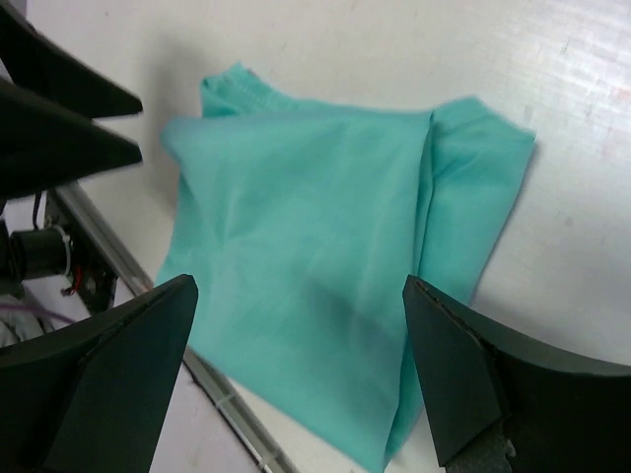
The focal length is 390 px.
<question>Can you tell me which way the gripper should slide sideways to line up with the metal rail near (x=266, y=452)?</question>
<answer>left</answer>
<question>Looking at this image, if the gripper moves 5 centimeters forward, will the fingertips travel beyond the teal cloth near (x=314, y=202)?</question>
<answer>no</answer>
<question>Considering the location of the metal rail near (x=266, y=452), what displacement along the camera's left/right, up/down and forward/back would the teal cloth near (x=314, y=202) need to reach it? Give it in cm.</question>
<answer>3.8 to the left, 19.1 down and 8.4 forward</answer>
